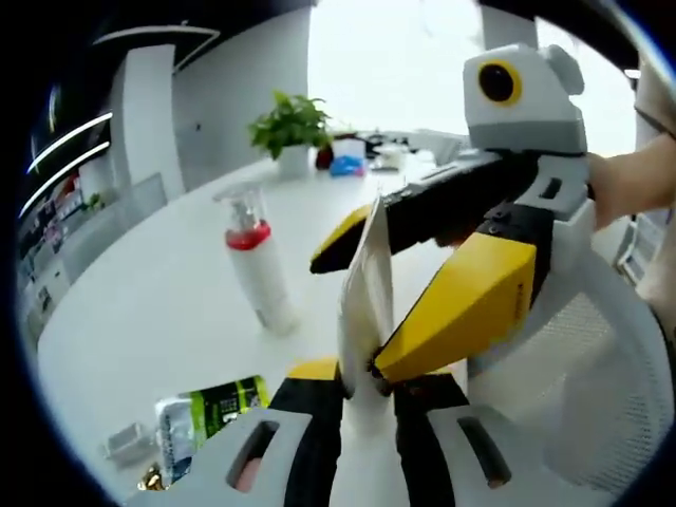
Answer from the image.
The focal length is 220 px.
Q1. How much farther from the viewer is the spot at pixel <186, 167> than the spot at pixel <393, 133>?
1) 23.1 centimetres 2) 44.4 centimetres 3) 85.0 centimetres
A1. 2) 44.4 centimetres

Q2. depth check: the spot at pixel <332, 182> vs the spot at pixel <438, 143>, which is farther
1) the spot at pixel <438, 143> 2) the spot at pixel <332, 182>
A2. 1) the spot at pixel <438, 143>

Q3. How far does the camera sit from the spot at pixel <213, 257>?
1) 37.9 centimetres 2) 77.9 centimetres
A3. 1) 37.9 centimetres

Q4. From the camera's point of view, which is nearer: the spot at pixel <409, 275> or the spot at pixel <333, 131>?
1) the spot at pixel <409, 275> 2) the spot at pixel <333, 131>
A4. 1) the spot at pixel <409, 275>

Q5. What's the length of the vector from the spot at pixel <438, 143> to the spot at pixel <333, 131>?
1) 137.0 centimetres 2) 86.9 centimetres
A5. 1) 137.0 centimetres

